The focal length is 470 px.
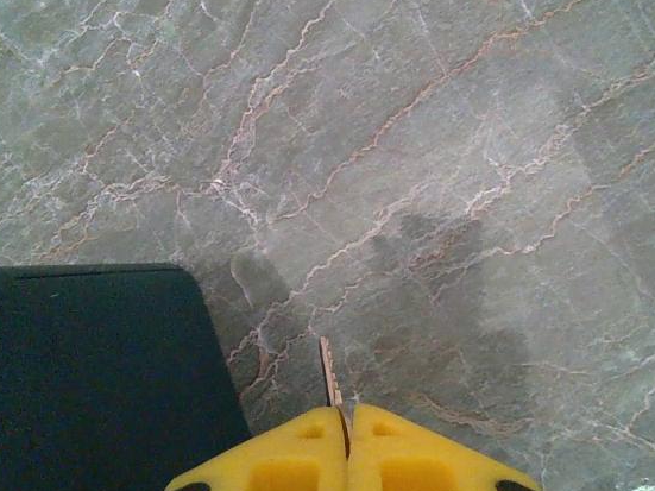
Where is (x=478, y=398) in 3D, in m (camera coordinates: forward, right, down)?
(0.118, 0.039, 0.040)

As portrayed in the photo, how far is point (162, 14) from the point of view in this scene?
139 mm

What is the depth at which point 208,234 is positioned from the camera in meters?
0.134

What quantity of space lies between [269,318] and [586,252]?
8.5cm

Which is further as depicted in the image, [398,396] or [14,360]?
[398,396]

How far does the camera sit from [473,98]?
0.120 metres

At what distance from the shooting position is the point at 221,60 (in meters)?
0.135

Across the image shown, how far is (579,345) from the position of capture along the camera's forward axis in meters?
0.113

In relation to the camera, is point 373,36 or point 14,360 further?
point 373,36

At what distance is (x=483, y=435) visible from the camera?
118mm

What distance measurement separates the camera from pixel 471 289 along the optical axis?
11.9 cm

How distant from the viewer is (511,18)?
119 mm

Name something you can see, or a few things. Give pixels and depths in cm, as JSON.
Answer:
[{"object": "key", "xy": [331, 372], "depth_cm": 12.4}]

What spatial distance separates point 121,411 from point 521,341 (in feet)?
0.305

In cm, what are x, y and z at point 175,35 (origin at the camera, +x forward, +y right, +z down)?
(13.8, -4.4, -6.1)

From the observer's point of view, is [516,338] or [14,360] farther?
[516,338]

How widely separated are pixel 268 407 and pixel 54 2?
0.138m

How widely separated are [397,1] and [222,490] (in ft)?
0.398
